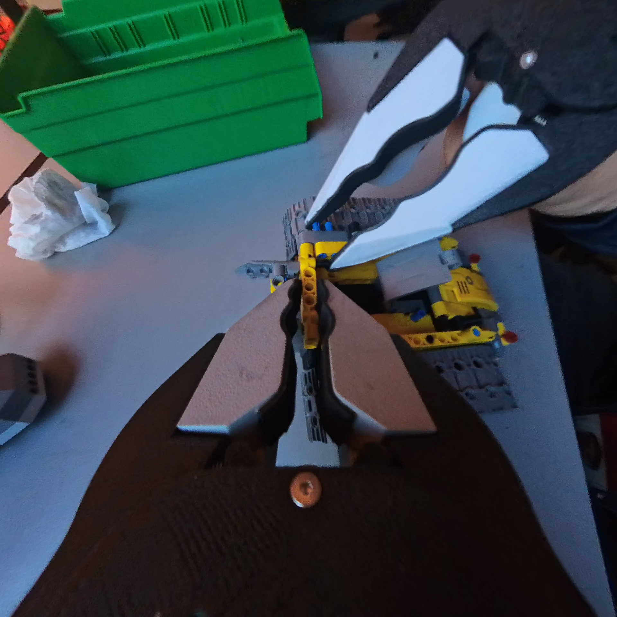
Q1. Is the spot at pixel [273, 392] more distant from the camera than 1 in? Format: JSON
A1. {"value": true}

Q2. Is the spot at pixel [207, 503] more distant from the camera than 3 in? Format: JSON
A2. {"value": false}

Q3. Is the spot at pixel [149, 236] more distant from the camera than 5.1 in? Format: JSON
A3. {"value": true}

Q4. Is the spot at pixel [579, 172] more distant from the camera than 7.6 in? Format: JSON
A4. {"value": false}

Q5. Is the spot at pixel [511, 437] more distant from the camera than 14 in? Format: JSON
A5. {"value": false}

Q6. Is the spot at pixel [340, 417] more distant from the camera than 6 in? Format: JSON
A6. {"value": false}

